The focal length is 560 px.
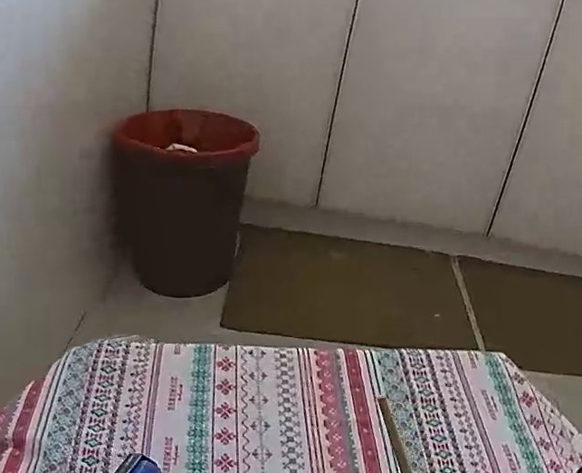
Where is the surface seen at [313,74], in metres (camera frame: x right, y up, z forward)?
(0.037, 0.327, 1.103)

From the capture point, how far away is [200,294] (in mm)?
1068

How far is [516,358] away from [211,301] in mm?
601

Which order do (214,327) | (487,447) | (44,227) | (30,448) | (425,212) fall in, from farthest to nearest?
1. (425,212)
2. (214,327)
3. (44,227)
4. (487,447)
5. (30,448)

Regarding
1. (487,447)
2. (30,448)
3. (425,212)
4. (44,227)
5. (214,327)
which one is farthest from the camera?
(425,212)

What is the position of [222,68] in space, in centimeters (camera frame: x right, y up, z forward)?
(-14.9, 34.4, 111.0)

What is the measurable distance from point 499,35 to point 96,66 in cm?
75.3

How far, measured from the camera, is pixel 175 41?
108.9 cm

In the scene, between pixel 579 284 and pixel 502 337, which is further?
pixel 579 284

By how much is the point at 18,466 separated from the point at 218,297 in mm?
678

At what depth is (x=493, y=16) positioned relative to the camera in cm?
100.2

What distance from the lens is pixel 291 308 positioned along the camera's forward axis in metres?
1.067

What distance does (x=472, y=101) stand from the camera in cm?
109.4

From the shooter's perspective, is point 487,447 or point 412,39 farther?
point 412,39

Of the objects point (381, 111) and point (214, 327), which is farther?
point (381, 111)

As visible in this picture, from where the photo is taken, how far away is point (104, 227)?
1.022 meters

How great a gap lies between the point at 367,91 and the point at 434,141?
17.8 cm

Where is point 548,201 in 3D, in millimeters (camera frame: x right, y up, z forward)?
(585, 91, 1187)

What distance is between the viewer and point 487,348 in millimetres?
1026

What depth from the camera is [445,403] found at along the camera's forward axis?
511mm

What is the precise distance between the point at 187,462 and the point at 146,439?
1.71 inches

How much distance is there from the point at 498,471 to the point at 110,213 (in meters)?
0.842

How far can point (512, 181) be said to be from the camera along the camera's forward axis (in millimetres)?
1175
